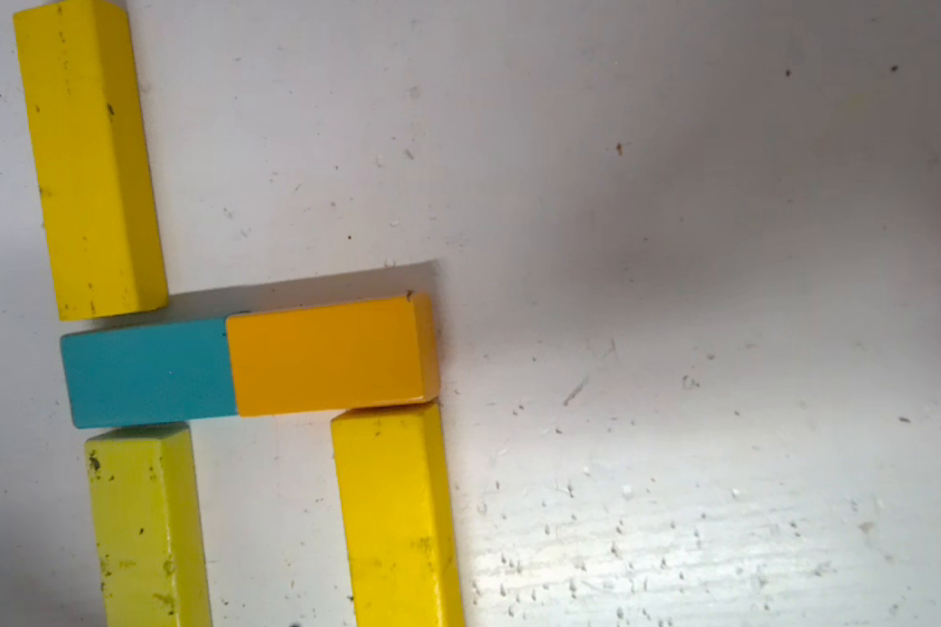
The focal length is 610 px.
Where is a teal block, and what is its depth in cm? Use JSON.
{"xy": [144, 375], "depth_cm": 18.7}
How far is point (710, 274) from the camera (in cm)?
16.8
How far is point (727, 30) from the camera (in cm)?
16.2
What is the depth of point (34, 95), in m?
0.185
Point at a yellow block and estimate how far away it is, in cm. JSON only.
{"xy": [71, 36], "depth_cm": 18.1}
